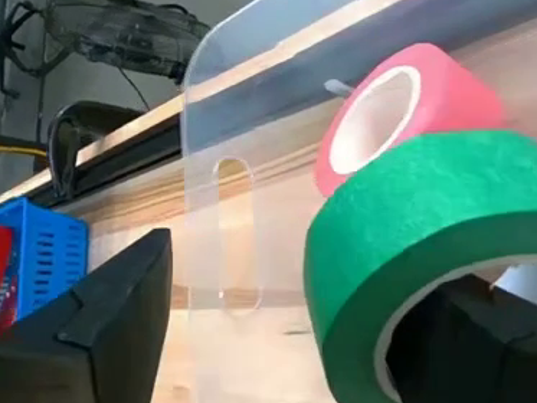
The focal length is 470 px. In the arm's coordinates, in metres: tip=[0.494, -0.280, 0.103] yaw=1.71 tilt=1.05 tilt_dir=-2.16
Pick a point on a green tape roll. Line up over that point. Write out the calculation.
Green tape roll: at (478, 252)
Where the gripper would land: (469, 261)
Offset right in the picture ≈ 0.047 m
Offset up in the picture ≈ -0.005 m
Picture right, in the arm's axes = (cos(yaw), sin(yaw)) = (cos(1.71), sin(1.71)) = (-0.139, 0.990)
Picture up, in the arm's axes = (-sin(yaw), cos(yaw)) = (-0.990, -0.139)
Move = offset right × picture right + offset up × picture up = 0.047 × (-0.139, 0.990) + (-0.005) × (-0.990, -0.139) = (-0.002, 0.047) m
Goal = tip + move = (0.494, -0.280) + (-0.002, 0.047) = (0.492, -0.233) m
Length of the move = √((-0.002)² + 0.047²) = 0.047 m
Lined up already (within 0.02 m)? 0.047 ≥ 0.02, so no
